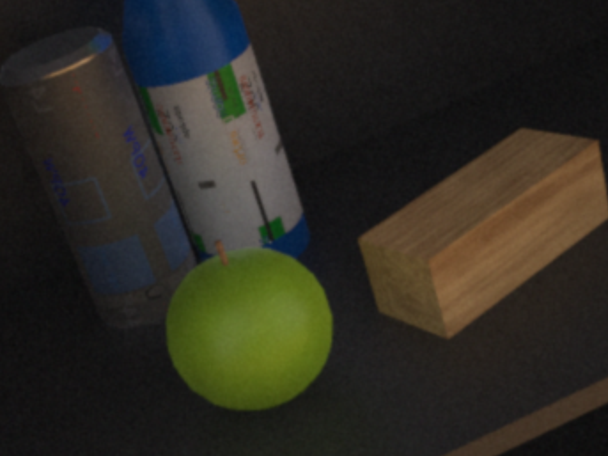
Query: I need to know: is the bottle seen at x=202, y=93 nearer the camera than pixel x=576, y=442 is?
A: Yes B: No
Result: A
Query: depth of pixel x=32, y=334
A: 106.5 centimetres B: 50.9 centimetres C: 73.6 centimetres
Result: B
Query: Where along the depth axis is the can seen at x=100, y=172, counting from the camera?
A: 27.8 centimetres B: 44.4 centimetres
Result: B
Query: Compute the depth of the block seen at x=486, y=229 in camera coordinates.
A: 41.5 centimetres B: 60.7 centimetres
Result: A
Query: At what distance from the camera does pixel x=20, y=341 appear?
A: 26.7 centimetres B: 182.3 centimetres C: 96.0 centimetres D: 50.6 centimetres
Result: D
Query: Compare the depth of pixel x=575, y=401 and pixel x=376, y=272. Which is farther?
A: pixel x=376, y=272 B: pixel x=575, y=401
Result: A
